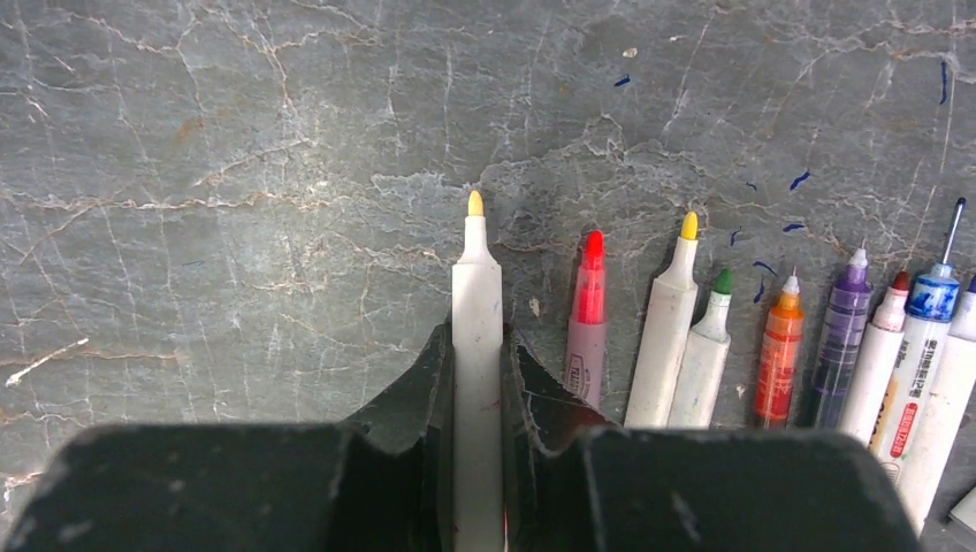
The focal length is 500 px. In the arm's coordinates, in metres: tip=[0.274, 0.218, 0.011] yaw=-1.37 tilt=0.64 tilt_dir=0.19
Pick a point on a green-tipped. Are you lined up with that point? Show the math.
Green-tipped: at (723, 284)
Going straight down, the gripper lands at: (480, 329)
Gap right in the image: about 0.070 m
Gap up in the image: about 0.015 m
Image right, in the arm's axes = (cos(yaw), sin(yaw)) = (cos(-1.37), sin(-1.37)) = (0.199, -0.980)
Image up, in the arm's axes = (-sin(yaw), cos(yaw)) = (0.980, 0.199)
Move = gap right * image right + gap up * image up = 0.070 * (0.199, -0.980) + 0.015 * (0.980, 0.199) = (0.029, -0.066) m
Target = tip + move = (0.274, 0.218) + (0.029, -0.066) = (0.303, 0.152) m
Length of the move = sqrt(0.029^2 + (-0.066)^2) = 0.072 m
Lined up (within 0.02 m)? 0.072 >= 0.02, so no
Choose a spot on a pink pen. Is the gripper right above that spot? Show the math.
Pink pen: at (587, 322)
Going straight down, the gripper lands at: (480, 329)
Gap right in the image: about 0.031 m
Gap up in the image: about 0.005 m
Image right, in the arm's axes = (cos(yaw), sin(yaw)) = (cos(-1.37), sin(-1.37)) = (0.199, -0.980)
Image up, in the arm's axes = (-sin(yaw), cos(yaw)) = (0.980, 0.199)
Move = gap right * image right + gap up * image up = 0.031 * (0.199, -0.980) + 0.005 * (0.980, 0.199) = (0.011, -0.029) m
Target = tip + move = (0.274, 0.218) + (0.011, -0.029) = (0.285, 0.189) m
Length of the move = sqrt(0.011^2 + (-0.029)^2) = 0.031 m
Lined up (within 0.02 m)? 0.031 >= 0.02, so no
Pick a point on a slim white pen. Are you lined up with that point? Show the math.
Slim white pen: at (883, 332)
Going straight down, the gripper lands at: (480, 329)
Gap right in the image: about 0.118 m
Gap up in the image: about 0.000 m
Image right, in the arm's axes = (cos(yaw), sin(yaw)) = (cos(-1.37), sin(-1.37)) = (0.199, -0.980)
Image up, in the arm's axes = (-sin(yaw), cos(yaw)) = (0.980, 0.199)
Move = gap right * image right + gap up * image up = 0.118 * (0.199, -0.980) + 0.000 * (0.980, 0.199) = (0.023, -0.116) m
Target = tip + move = (0.274, 0.218) + (0.023, -0.116) = (0.297, 0.102) m
Length of the move = sqrt(0.023^2 + (-0.116)^2) = 0.118 m
Lined up (within 0.02 m)? 0.118 >= 0.02, so no
